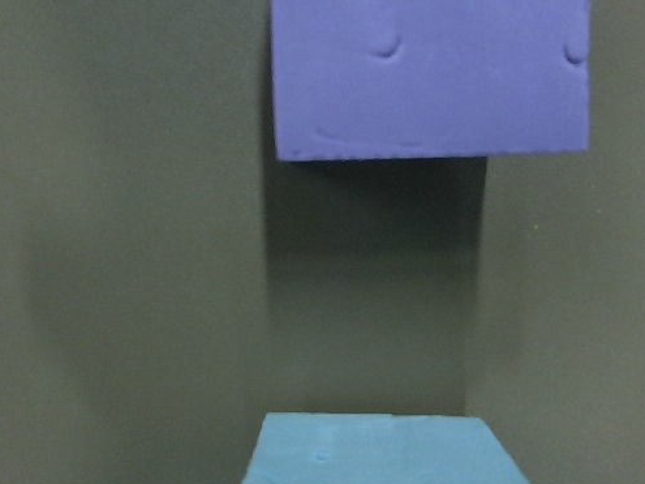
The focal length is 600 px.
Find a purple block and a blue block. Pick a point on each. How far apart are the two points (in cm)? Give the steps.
Purple block: at (429, 34), depth: about 11.4 cm
Blue block: at (331, 478), depth: about 12.3 cm
Gap in the image plane: about 9.0 cm
Depth gap = 12.3 - 11.4 = 0.9 cm
Distance = sqrt(gap in the image plane^2 + depth gap^2) = sqrt(9.0^2 + 0.9^2) = 9.0 cm
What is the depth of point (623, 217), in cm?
18.2
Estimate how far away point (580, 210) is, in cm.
18.1
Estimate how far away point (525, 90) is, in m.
0.116
